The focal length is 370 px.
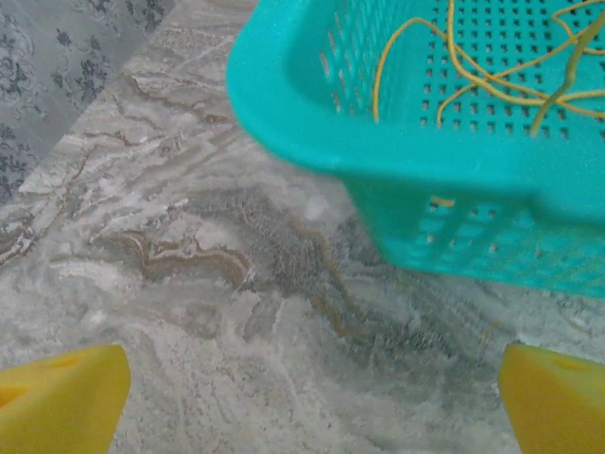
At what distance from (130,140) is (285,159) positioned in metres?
0.201

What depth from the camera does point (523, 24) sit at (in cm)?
24.8

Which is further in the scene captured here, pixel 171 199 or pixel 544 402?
pixel 171 199

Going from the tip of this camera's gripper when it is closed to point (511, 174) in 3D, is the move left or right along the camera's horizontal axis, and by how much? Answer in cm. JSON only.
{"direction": "right", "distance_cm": 3.0}

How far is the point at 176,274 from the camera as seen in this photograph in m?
0.175

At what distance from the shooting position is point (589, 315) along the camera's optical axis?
0.473 ft

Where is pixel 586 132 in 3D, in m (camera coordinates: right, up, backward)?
(0.145, 0.049, -0.190)

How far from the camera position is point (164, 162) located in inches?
8.61

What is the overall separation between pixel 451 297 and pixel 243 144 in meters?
0.141

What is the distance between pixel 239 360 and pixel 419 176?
11.9 centimetres

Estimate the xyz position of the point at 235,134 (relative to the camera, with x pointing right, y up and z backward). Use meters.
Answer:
(-0.043, 0.056, -0.224)

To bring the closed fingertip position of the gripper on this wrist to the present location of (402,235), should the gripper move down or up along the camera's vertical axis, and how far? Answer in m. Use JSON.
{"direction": "up", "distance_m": 0.032}

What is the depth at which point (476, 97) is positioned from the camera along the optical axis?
0.212 m

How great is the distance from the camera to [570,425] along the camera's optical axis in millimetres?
69

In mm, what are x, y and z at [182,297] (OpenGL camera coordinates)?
(-57, -32, -168)

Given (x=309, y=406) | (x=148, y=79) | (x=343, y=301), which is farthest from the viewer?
(x=148, y=79)

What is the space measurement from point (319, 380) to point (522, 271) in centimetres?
8.5

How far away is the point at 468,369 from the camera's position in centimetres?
13.9

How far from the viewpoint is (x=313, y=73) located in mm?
97

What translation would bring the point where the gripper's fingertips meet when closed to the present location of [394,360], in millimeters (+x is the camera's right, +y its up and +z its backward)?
(33, -17, -51)

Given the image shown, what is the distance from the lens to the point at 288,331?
155 mm

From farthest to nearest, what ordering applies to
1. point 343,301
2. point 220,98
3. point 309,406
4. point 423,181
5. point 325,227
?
1. point 220,98
2. point 325,227
3. point 343,301
4. point 309,406
5. point 423,181

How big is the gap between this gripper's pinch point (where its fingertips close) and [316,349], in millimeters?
58

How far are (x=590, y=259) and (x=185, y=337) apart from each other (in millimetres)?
148

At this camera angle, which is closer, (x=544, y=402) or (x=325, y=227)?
(x=544, y=402)

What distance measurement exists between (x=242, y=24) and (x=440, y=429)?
0.997 feet

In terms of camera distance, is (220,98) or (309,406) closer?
(309,406)
